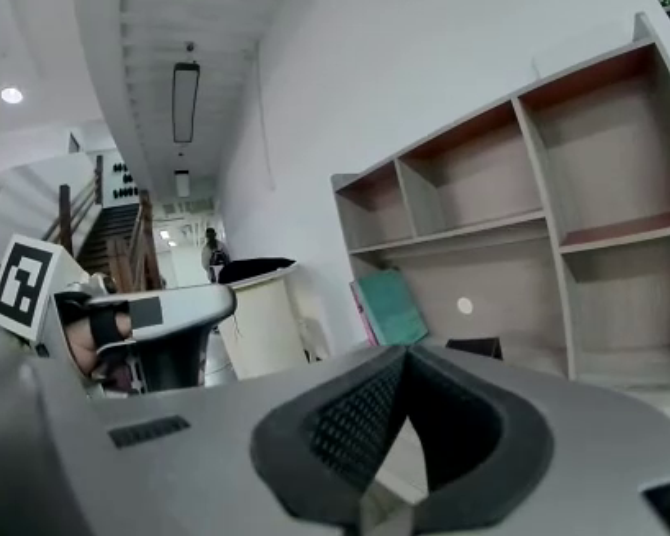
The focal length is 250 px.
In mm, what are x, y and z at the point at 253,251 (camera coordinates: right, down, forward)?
(-850, -155, 2630)

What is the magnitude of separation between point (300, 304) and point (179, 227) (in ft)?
14.82

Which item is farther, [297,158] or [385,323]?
[297,158]

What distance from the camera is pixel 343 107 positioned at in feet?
2.81

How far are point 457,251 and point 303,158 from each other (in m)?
0.95

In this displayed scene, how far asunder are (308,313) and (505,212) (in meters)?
1.40

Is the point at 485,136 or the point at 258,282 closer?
the point at 485,136

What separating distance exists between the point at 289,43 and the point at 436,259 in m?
1.52

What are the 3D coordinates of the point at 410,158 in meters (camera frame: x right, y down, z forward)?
(0.178, -0.272, 0.551)

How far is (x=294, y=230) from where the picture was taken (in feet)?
5.02

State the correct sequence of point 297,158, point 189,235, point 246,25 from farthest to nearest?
point 189,235 → point 246,25 → point 297,158

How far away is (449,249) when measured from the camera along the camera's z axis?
0.61 metres

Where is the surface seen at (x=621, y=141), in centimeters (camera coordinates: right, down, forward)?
(48.6, -20.6, 20.5)

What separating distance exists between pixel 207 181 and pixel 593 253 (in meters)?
5.34

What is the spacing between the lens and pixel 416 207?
0.56 m

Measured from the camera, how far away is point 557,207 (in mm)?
312

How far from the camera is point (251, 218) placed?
240.1 cm

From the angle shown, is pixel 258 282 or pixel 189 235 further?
pixel 189 235

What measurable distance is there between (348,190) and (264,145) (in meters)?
1.24

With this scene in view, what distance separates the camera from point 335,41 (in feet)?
2.64

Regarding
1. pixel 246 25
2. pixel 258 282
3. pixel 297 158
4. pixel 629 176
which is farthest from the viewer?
pixel 246 25

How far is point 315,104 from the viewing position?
1.02 metres

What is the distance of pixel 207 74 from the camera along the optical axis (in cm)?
190.9
